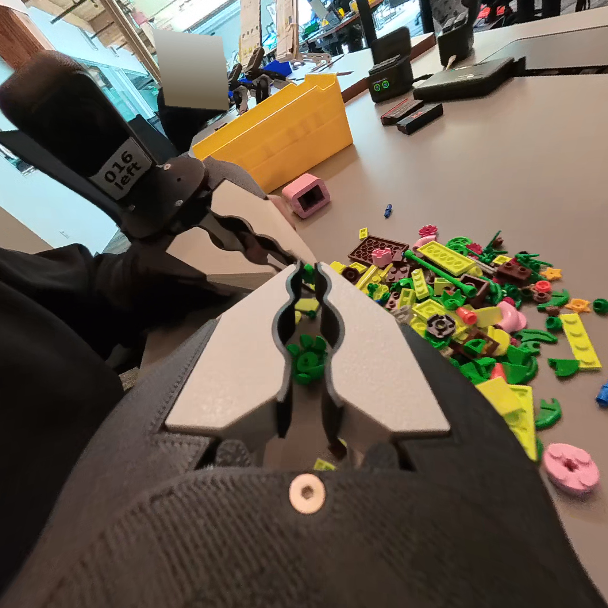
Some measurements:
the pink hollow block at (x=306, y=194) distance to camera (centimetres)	38.5
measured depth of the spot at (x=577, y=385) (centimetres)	13.9
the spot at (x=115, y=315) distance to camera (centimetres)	37.5
